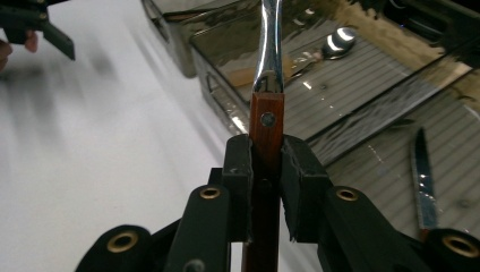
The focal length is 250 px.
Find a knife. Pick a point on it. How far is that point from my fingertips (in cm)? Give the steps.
Where the fingertips would meet: at (259, 150), depth ~ 11.2 cm
Knife: at (420, 162), depth ~ 23.0 cm
Ahead = object depth - fingertip depth = 23.0 - 11.2 = 11.8 cm
Right of the fingertips ~ 16.1 cm
Down from the fingertips ~ 1.9 cm
Straight-line distance = sqrt(ahead**2 + right**2 + down**2) = sqrt(11.8**2 + 16.1**2 + 1.9**2) = 20.1 cm
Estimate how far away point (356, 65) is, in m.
0.32
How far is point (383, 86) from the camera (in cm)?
29.1
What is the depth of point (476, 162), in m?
0.23
